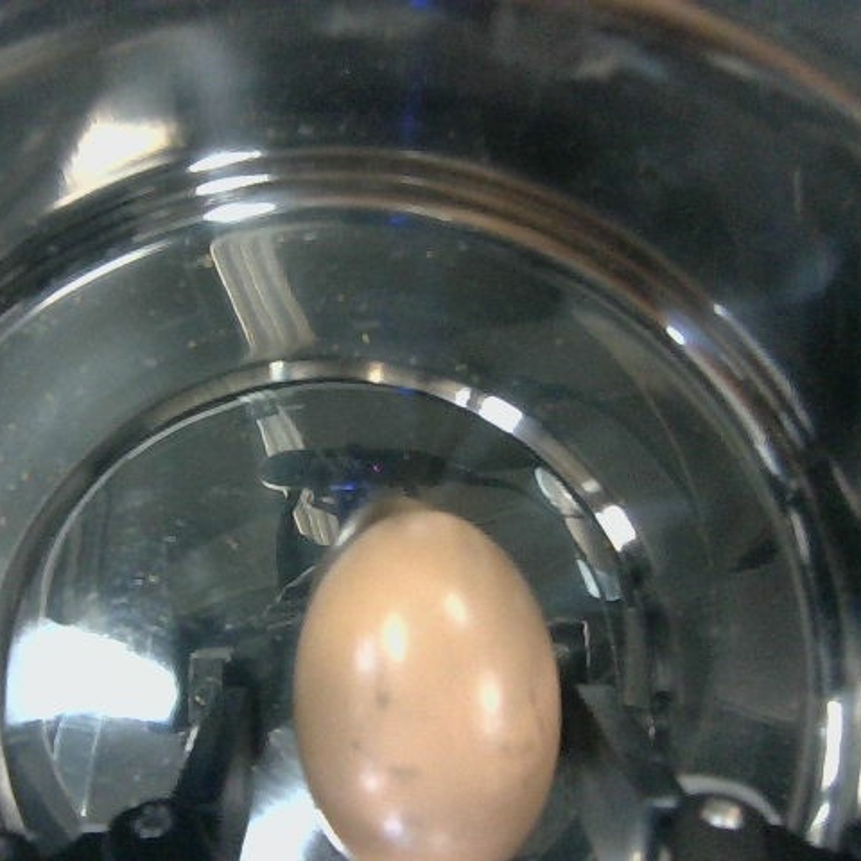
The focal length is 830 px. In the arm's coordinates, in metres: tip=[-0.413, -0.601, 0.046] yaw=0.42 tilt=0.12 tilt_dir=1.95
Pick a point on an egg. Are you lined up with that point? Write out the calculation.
Egg: at (429, 691)
Going straight down, the gripper lands at: (409, 731)
Error right in the image ≈ 0.001 m
Error up in the image ≈ 0.015 m
Image right, in the arm's axes = (cos(yaw), sin(yaw)) = (cos(0.42), sin(0.42)) = (0.913, 0.408)
Image up, in the arm's axes = (-sin(yaw), cos(yaw)) = (-0.408, 0.913)
Move = error right × image right + error up × image up = 0.001 × (0.913, 0.408) + 0.015 × (-0.408, 0.913) = (-0.005, 0.014) m
Target = tip + move = (-0.413, -0.601) + (-0.005, 0.014) = (-0.418, -0.587) m
Length of the move = √((-0.005)² + 0.014²) = 0.015 m
Lined up (within 0.02 m)? 0.015 < 0.02, so yes
